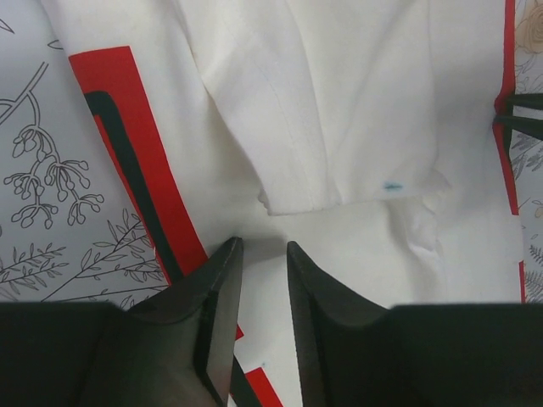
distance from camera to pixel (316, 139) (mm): 123
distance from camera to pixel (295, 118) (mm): 120
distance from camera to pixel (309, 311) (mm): 78
